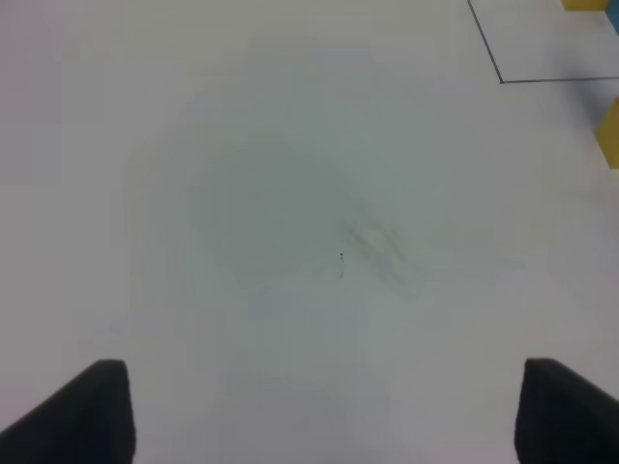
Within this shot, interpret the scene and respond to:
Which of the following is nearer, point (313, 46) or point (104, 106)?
point (104, 106)

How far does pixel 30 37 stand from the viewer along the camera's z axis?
0.53 m

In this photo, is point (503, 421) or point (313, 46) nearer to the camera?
point (503, 421)

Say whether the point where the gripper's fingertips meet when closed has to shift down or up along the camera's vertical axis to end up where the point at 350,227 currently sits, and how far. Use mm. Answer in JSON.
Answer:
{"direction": "up", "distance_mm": 36}

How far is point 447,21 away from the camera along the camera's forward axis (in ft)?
1.87

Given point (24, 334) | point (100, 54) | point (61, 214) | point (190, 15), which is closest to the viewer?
point (24, 334)

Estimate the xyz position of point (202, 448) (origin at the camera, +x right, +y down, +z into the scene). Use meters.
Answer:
(-0.065, 0.123, 0.343)

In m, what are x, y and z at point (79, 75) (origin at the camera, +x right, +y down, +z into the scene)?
(-0.202, -0.137, 0.508)

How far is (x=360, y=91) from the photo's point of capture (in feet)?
1.68

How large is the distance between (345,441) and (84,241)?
8.91 inches

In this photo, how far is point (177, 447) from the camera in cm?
34.2

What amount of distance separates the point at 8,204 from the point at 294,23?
299mm

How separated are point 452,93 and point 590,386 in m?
0.44

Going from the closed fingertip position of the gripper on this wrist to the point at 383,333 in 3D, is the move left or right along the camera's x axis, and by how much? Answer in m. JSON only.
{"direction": "right", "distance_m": 0.042}

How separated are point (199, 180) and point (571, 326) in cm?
28.4

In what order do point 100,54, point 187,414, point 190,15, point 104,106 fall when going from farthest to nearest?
point 190,15 > point 100,54 > point 104,106 > point 187,414

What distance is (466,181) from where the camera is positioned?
18.11 inches

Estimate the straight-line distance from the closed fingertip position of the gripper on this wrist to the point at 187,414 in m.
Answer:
0.25

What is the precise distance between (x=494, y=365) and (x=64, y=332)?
27.6 centimetres

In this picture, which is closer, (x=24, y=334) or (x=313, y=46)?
(x=24, y=334)

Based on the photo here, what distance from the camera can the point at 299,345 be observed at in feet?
1.25

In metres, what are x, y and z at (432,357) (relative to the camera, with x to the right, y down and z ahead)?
(0.076, 0.078, 0.379)

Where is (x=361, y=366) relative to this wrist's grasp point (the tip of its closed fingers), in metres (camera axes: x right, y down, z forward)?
(0.026, 0.053, 0.250)

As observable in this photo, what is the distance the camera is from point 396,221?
0.44 metres

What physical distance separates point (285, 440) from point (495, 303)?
0.17m

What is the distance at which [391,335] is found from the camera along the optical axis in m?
0.39

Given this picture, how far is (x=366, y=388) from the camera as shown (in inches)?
14.40
